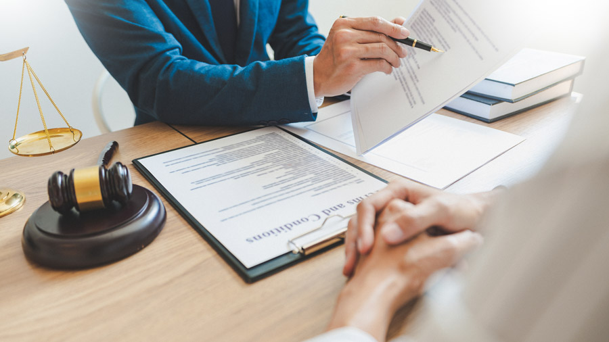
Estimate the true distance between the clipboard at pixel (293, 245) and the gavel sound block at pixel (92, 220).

0.205m

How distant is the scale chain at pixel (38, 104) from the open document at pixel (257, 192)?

0.310m

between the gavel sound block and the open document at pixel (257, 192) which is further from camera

the open document

